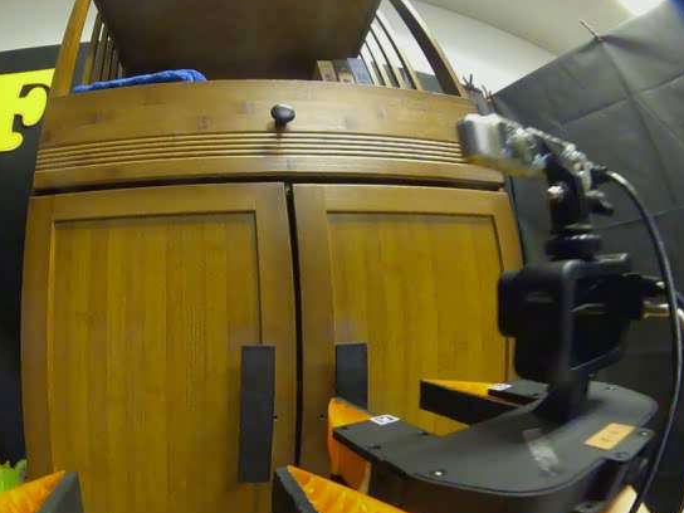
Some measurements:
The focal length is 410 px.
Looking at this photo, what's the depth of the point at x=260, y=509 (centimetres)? 34.1 cm
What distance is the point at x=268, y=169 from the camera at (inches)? 16.5 in
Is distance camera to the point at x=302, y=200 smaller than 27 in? Yes
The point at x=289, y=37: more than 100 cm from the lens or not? No
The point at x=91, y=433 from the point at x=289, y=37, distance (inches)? 35.9 in
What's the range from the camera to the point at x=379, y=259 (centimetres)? 42.9 cm
